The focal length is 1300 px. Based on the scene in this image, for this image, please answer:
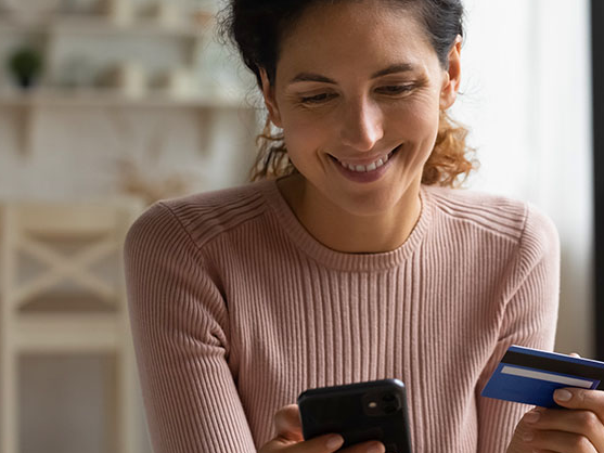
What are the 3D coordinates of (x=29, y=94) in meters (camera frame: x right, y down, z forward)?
(-1.04, -0.50, 5.07)

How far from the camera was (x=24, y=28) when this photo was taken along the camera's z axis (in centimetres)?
518

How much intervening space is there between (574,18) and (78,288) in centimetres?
178

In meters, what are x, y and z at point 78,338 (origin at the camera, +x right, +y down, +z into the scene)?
(-0.67, 0.34, 3.97)

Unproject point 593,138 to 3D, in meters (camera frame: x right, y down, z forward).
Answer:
(0.65, -0.20, 2.85)

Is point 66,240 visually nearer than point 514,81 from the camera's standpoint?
No

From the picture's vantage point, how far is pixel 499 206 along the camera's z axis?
1.35 m

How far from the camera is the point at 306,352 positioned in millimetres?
1238

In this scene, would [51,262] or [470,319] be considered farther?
[51,262]

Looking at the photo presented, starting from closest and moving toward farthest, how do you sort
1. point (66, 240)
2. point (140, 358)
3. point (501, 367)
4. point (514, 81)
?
point (501, 367) → point (140, 358) → point (514, 81) → point (66, 240)

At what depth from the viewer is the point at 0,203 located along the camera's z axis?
3.89 m

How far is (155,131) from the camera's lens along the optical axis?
525cm

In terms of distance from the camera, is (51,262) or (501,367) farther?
(51,262)

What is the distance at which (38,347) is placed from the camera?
155 inches

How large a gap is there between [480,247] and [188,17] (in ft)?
13.2

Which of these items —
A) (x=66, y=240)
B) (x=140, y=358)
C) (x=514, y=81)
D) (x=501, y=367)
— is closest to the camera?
(x=501, y=367)

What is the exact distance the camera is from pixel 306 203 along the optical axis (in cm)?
130

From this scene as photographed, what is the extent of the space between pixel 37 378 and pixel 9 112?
41.6 inches

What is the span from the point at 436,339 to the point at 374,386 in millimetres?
311

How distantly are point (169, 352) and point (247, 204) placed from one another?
183 millimetres

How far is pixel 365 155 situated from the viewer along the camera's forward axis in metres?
1.15

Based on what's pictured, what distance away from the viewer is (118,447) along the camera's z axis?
4162mm

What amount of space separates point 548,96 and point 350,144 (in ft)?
8.48
